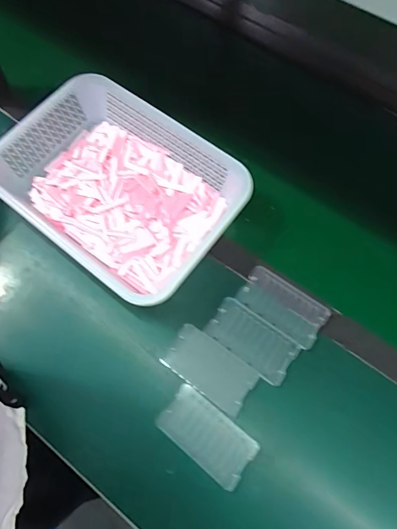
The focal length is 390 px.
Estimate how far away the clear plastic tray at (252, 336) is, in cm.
53.8
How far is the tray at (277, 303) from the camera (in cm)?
56.4
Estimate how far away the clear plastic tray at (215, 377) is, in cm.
53.3
